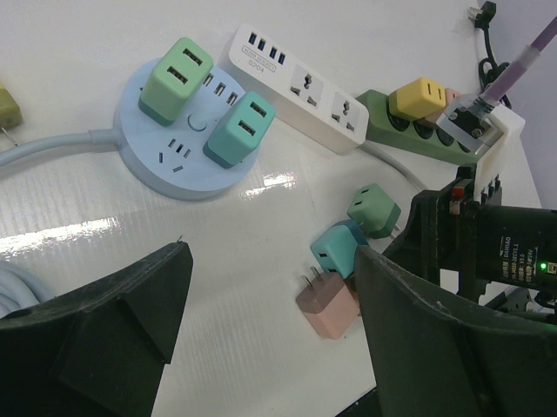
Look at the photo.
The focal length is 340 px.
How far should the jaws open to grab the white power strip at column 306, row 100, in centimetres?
Somewhere near 5.7 cm.
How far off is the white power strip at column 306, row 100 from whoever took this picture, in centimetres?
Depth: 31.5 cm.
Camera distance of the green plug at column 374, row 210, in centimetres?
I'd say 34.2 cm.
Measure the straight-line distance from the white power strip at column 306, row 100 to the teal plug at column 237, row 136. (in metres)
Around 0.123 m.
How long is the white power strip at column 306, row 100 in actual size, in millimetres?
I'd guess 154 mm.
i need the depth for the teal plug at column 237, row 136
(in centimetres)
21.8 cm or so.
